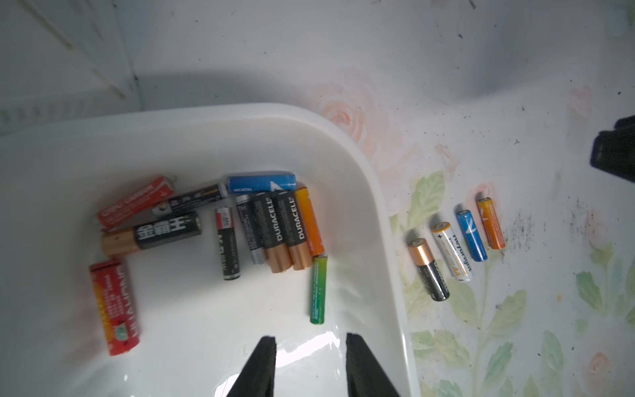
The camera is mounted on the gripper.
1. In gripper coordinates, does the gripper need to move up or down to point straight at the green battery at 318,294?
Down
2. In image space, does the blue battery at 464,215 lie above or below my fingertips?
Above
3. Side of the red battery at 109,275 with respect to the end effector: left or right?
Left
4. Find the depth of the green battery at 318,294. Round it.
Approximately 15 cm
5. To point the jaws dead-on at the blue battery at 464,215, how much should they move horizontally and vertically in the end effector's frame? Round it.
13 cm to the right, then 0 cm up
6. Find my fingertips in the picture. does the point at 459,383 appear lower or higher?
Lower
